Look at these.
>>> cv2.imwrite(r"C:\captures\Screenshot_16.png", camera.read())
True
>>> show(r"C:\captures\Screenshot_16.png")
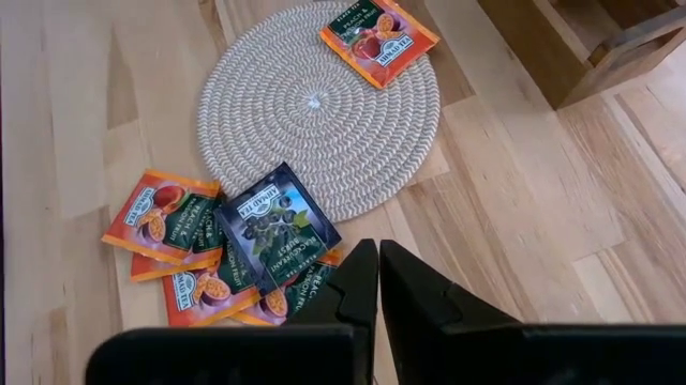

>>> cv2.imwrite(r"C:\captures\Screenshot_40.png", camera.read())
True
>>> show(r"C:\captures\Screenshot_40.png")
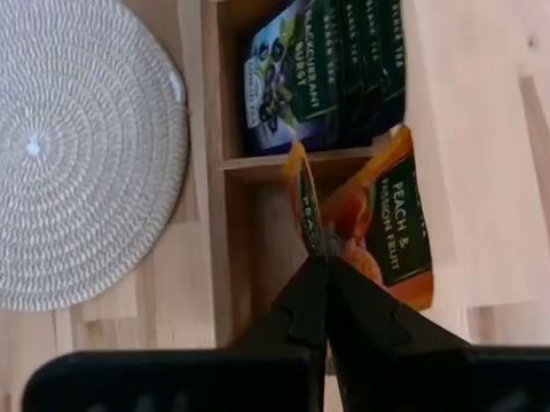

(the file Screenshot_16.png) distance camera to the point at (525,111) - 260 mm
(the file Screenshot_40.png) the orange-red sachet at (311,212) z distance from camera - 110 mm
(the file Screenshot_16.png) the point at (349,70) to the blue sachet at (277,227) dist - 139 mm
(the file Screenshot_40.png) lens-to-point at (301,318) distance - 67 mm
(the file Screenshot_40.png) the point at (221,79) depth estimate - 167 mm
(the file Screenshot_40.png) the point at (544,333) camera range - 172 mm
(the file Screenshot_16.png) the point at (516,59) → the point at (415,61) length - 79 mm
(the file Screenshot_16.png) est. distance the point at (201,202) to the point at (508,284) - 226 mm
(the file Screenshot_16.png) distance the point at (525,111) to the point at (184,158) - 271 mm
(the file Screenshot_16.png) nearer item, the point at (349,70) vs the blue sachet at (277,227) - The blue sachet at (277,227)
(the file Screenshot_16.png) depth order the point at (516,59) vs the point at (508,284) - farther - The point at (516,59)
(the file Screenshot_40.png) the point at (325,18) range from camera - 137 mm
